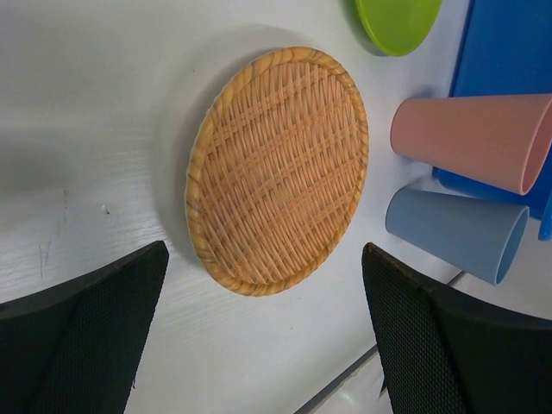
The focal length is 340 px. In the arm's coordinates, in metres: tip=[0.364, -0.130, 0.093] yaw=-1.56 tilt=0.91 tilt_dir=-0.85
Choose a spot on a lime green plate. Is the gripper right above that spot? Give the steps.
Lime green plate: at (398, 25)
Spot straight below the gripper: (193, 214)
Error right in the picture ≈ 0.218 m
Error up in the picture ≈ 0.121 m
Picture right, in the arm's axes = (cos(yaw), sin(yaw)) = (cos(-1.56), sin(-1.56)) = (0.011, -1.000)
Picture up, in the arm's axes = (-sin(yaw), cos(yaw)) = (1.000, 0.011)
Move = error right * picture right + error up * picture up = 0.218 * (0.011, -1.000) + 0.121 * (1.000, 0.011) = (0.123, -0.217) m
Target = tip + move = (0.364, -0.130) + (0.123, -0.217) = (0.487, -0.347) m
Distance to move = sqrt(0.123^2 + (-0.217)^2) = 0.249 m
Lined up (within 0.02 m)? 0.249 >= 0.02, so no
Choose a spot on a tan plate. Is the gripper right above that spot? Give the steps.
Tan plate: at (279, 163)
Spot straight below the gripper: (193, 214)
Error right in the picture ≈ 0.077 m
Error up in the picture ≈ 0.016 m
Picture right, in the arm's axes = (cos(yaw), sin(yaw)) = (cos(-1.56), sin(-1.56)) = (0.011, -1.000)
Picture up, in the arm's axes = (-sin(yaw), cos(yaw)) = (1.000, 0.011)
Move = error right * picture right + error up * picture up = 0.077 * (0.011, -1.000) + 0.016 * (1.000, 0.011) = (0.017, -0.077) m
Target = tip + move = (0.364, -0.130) + (0.017, -0.077) = (0.381, -0.207) m
Distance to move = sqrt(0.017^2 + (-0.077)^2) = 0.079 m
Lined up (within 0.02 m)? 0.079 >= 0.02, so no
